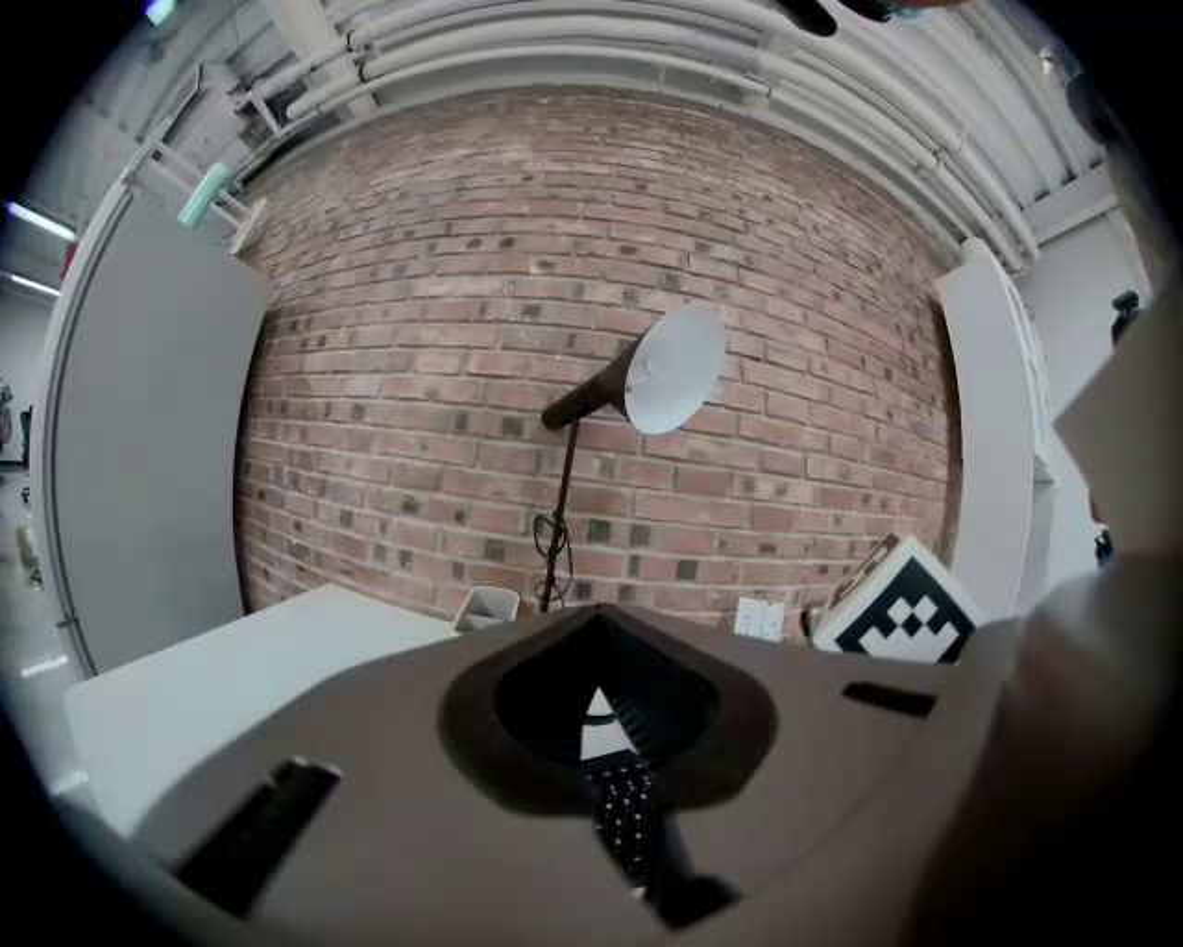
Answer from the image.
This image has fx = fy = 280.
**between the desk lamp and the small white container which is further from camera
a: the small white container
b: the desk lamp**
a

